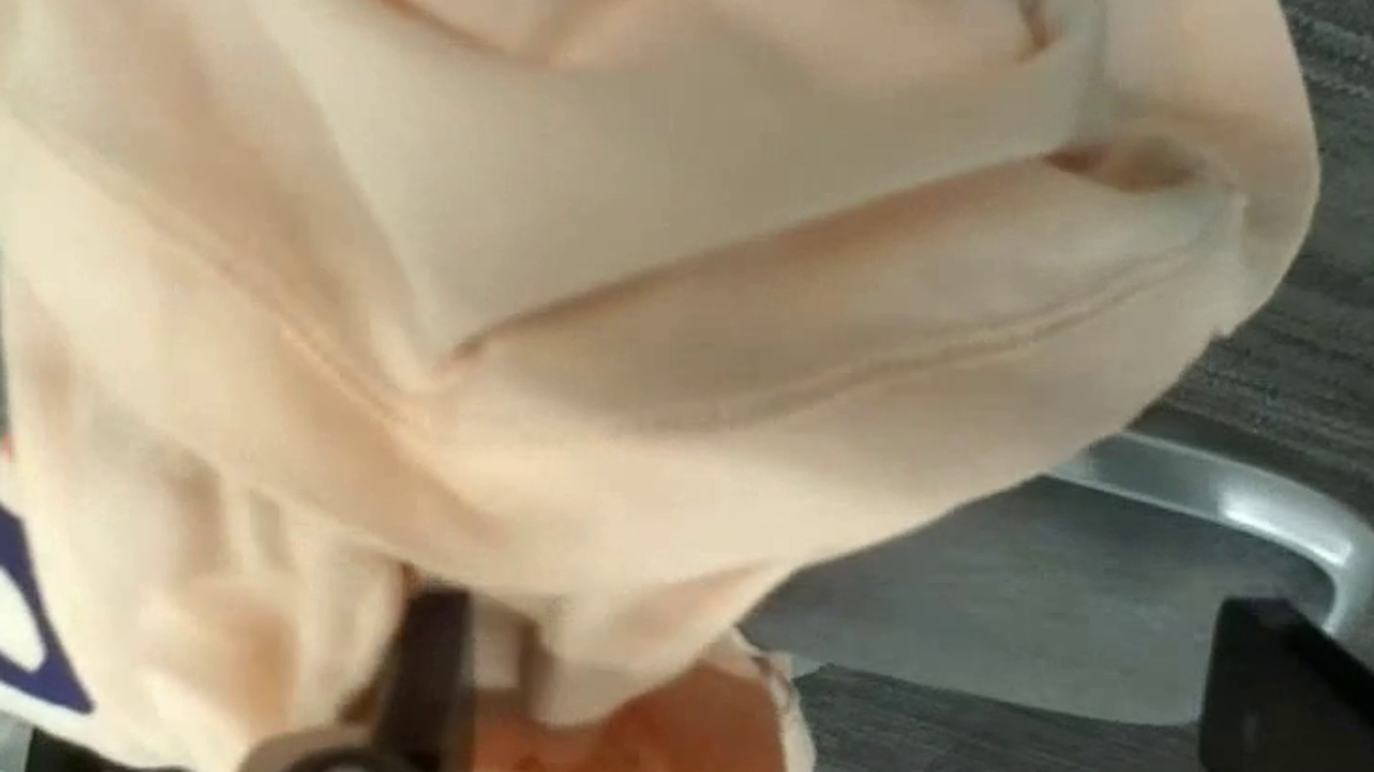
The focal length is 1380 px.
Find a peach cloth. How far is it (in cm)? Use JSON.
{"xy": [642, 150], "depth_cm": 13.2}
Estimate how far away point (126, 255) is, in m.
0.137
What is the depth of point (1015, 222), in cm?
14.1
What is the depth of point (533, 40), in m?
0.134
